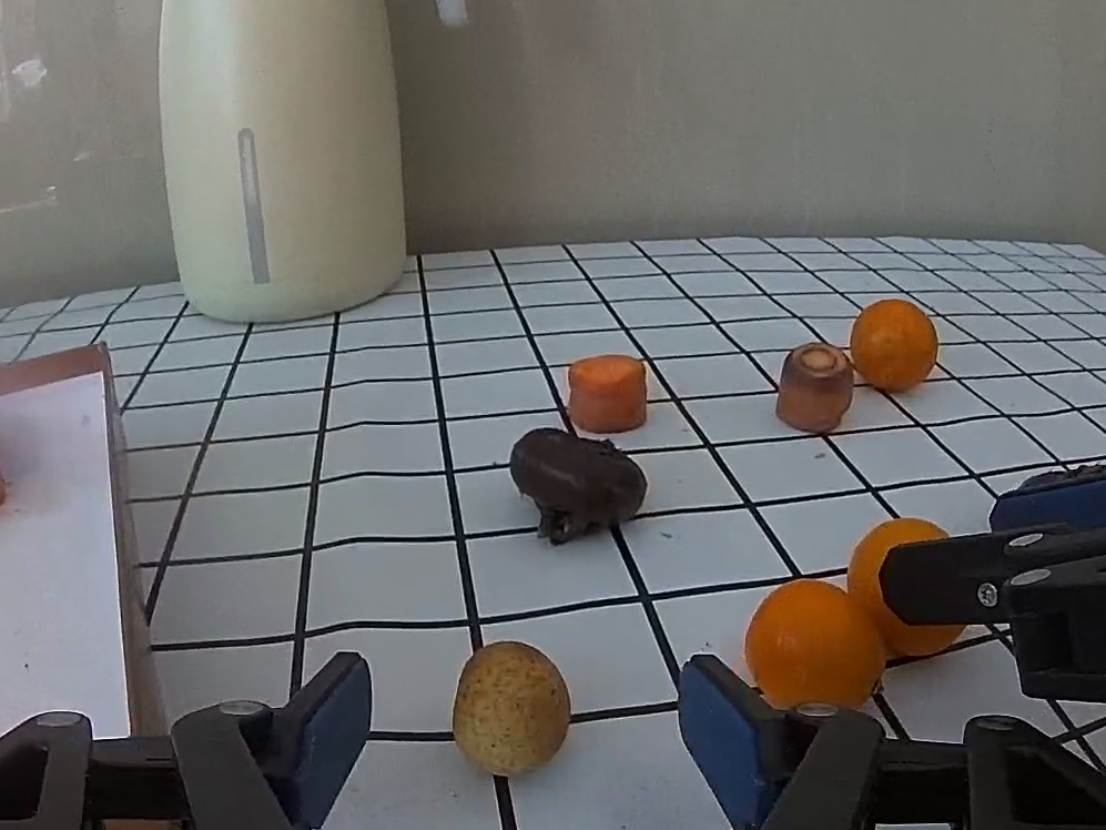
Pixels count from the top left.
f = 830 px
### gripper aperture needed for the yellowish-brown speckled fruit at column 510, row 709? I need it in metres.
Approximately 0.024 m.

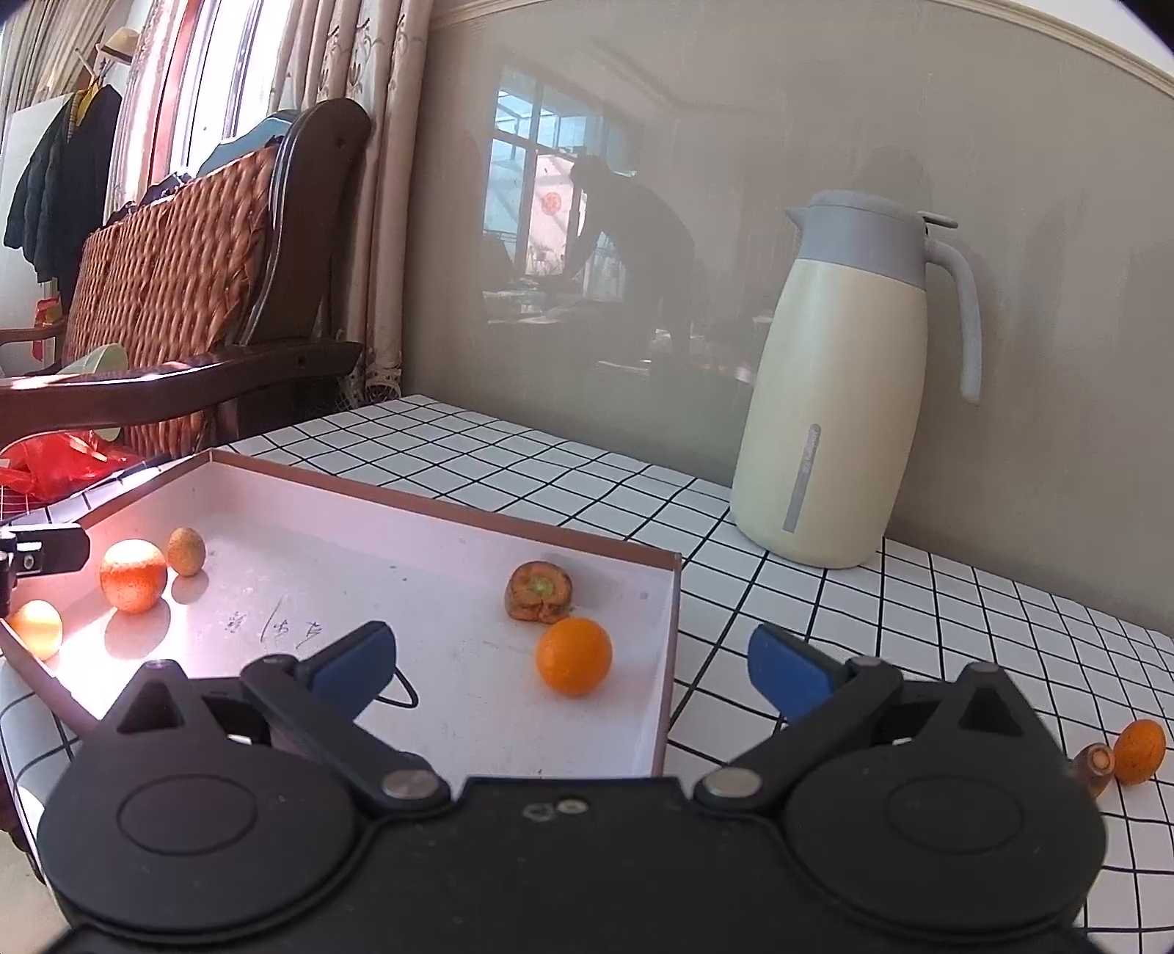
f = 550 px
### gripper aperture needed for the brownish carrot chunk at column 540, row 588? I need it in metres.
Approximately 0.033 m.

